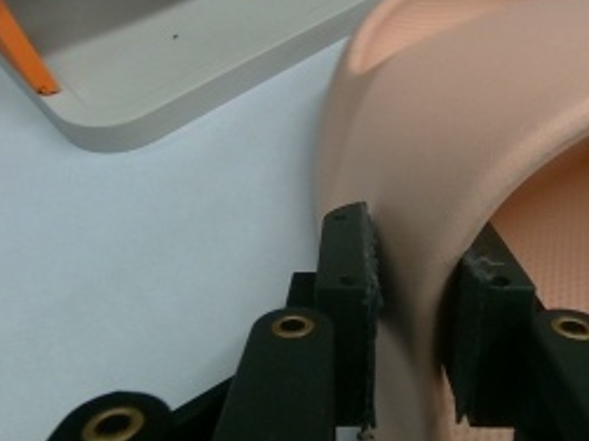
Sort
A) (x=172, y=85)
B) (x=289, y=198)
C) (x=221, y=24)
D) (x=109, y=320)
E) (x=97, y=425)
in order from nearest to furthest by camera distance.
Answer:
1. (x=97, y=425)
2. (x=109, y=320)
3. (x=289, y=198)
4. (x=172, y=85)
5. (x=221, y=24)

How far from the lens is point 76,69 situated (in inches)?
7.70

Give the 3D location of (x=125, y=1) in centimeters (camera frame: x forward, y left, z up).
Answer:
(22.3, 7.0, 9.3)

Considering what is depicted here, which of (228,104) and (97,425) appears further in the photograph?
(228,104)

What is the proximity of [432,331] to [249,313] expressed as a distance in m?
0.07

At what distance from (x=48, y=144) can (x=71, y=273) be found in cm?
5.7

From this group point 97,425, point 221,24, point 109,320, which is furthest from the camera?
point 221,24

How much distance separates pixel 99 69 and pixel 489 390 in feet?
0.58

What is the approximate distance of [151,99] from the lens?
0.18 meters

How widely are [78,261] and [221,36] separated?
10.4cm

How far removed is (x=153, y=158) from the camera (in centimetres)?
17.8

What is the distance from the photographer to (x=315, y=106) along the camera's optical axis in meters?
0.19

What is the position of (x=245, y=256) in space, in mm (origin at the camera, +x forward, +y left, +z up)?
(152, 14, -11)

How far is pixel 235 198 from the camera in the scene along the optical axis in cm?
16.6

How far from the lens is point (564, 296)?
0.13 meters

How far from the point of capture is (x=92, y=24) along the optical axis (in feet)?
0.70

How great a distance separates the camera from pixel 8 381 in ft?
0.45

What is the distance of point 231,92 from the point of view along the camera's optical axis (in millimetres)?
192

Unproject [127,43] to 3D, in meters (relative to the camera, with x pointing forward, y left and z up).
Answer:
(0.204, 0.064, 0.069)

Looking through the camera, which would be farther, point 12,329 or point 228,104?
point 228,104

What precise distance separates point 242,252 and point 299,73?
3.30 inches

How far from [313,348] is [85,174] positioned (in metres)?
0.13

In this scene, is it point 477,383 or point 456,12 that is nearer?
point 477,383
